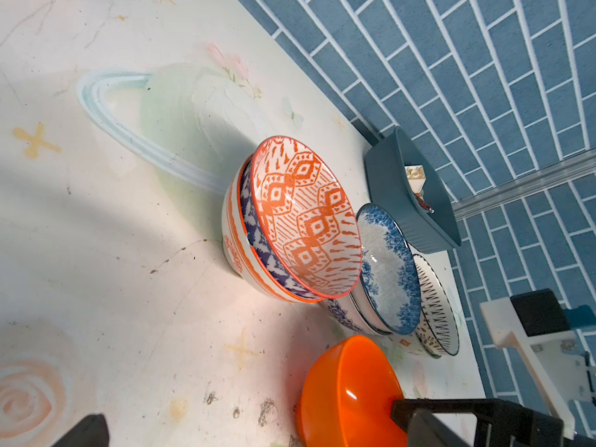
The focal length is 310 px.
Say whether the spot at pixel (509, 261) sits closer to the lens than the spot at pixel (287, 399) does. Nope.
Tell me how far into the scene the spot at pixel (439, 243) sits, measured from the camera. I need it in cm. Leave out the unit. 63.0
The spot at pixel (27, 230) vs the spot at pixel (179, 263), which is nearer the lens? spot at pixel (27, 230)
